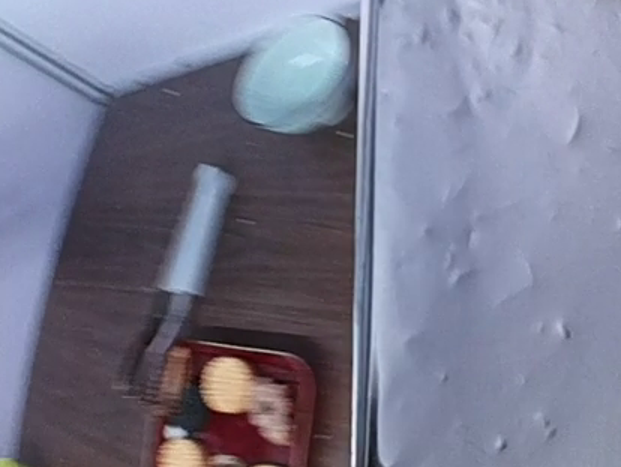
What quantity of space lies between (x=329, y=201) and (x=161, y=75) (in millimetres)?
391

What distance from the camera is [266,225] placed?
0.454m

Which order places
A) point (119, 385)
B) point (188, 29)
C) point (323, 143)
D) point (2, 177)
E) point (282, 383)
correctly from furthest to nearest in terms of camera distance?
point (2, 177), point (188, 29), point (119, 385), point (323, 143), point (282, 383)

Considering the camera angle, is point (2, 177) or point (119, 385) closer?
point (119, 385)

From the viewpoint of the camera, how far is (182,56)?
668 millimetres

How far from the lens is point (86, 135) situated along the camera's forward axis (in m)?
0.799

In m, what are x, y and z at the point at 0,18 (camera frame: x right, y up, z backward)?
(-0.481, 0.323, -0.636)

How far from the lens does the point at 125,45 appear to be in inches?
26.33

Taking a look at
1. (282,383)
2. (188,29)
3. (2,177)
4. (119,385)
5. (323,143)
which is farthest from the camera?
(2,177)

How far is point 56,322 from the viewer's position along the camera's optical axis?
62.9 centimetres

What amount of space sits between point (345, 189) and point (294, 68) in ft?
0.429

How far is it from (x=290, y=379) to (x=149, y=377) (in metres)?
0.182

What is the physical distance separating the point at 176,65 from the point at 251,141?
0.242m

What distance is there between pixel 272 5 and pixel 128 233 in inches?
12.30

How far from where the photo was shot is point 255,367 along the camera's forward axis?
401mm

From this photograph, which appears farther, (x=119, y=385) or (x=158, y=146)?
(x=158, y=146)

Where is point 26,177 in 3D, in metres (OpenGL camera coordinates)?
(-0.448, 0.085, -0.714)

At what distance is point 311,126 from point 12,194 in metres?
0.540

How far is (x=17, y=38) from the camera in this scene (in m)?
0.668

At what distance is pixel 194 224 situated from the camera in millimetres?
471

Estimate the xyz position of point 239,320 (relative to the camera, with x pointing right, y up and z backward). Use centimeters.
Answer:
(-6.2, -7.5, -43.7)

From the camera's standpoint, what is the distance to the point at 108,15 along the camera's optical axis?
1.978 feet
